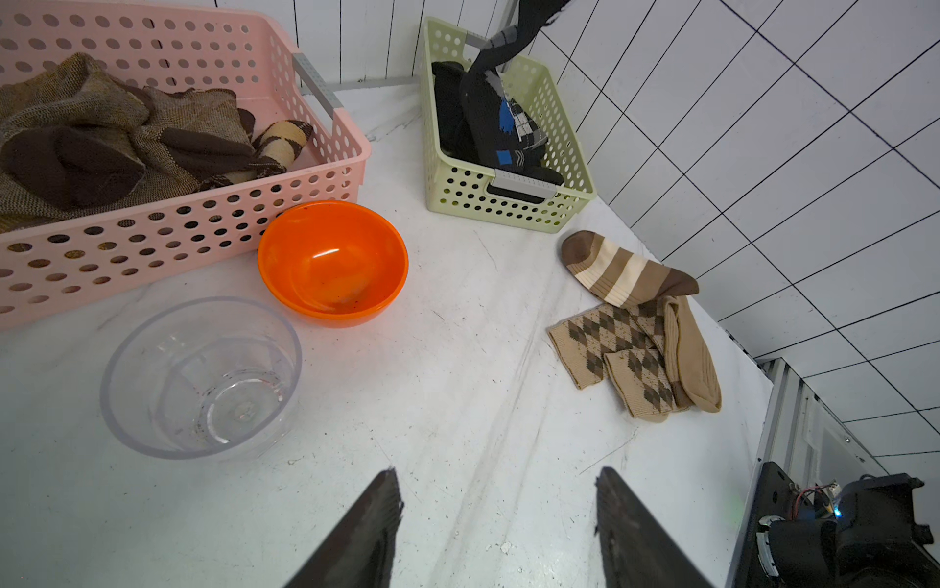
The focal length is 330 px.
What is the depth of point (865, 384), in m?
0.482
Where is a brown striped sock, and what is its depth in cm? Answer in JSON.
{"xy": [624, 278], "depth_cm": 44.0}
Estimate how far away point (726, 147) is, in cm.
48.4
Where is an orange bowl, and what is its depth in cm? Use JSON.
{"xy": [331, 252], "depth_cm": 30.6}
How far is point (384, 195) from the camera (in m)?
0.387
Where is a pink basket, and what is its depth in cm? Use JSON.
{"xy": [158, 231], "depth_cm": 23.2}
